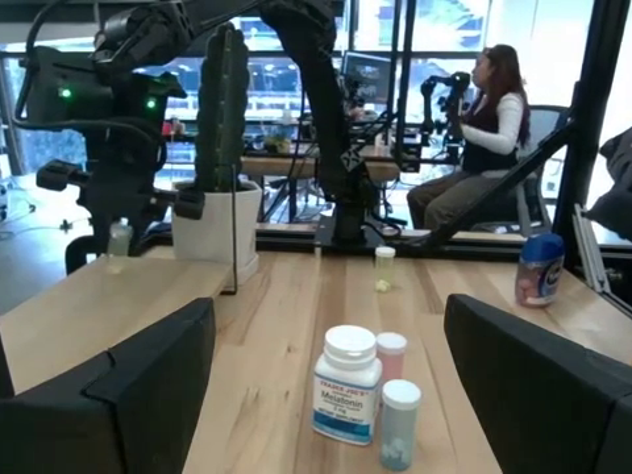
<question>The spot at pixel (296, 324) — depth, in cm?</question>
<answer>about 51.8 cm</answer>
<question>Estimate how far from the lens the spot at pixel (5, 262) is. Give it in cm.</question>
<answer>about 289.9 cm</answer>
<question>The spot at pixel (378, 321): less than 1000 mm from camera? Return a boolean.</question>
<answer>true</answer>
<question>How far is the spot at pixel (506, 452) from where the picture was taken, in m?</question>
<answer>about 0.083 m</answer>
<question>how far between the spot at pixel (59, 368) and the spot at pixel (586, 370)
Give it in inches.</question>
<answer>about 15.3 in</answer>
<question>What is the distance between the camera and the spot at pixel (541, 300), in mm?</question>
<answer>about 580 mm</answer>
